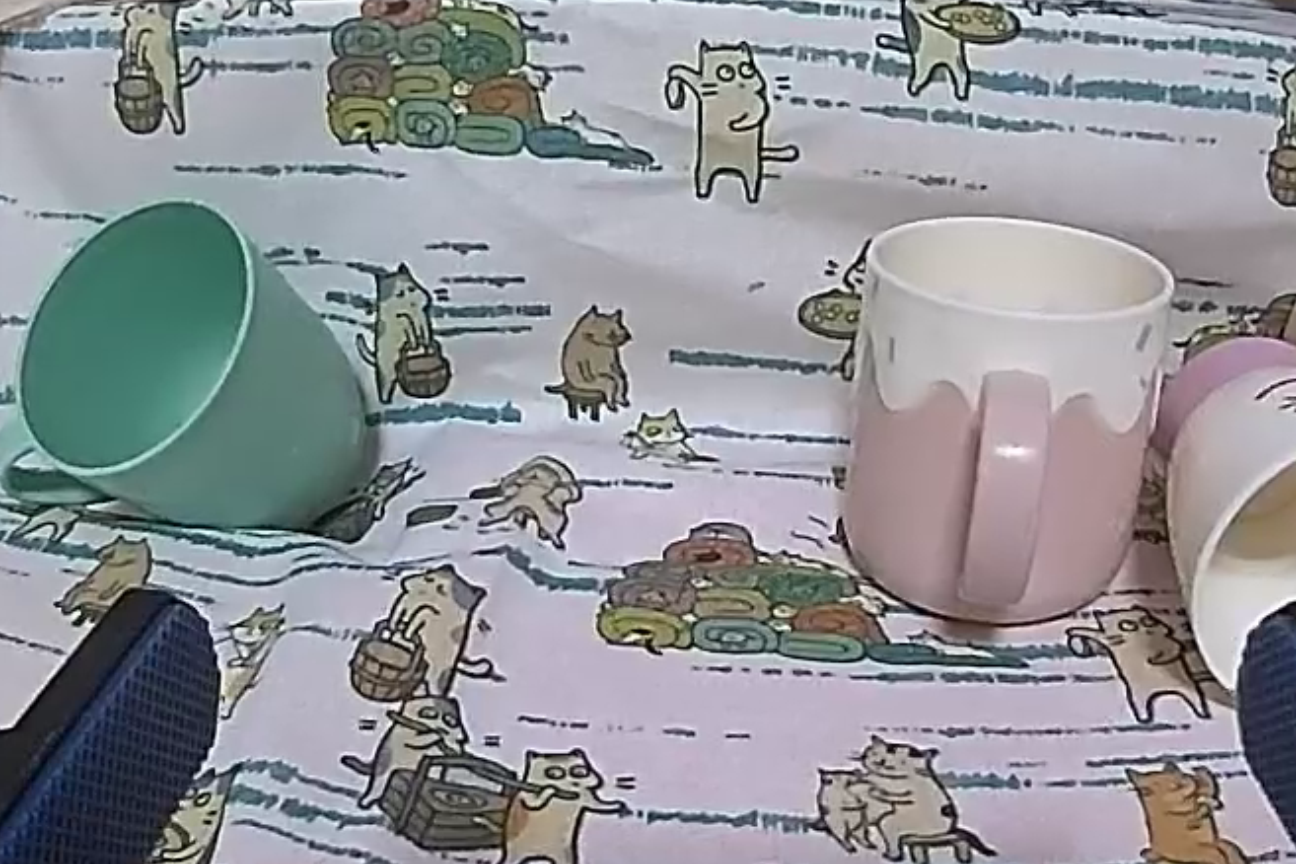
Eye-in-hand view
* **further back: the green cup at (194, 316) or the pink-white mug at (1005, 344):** the green cup
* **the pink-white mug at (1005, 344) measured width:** 8 cm
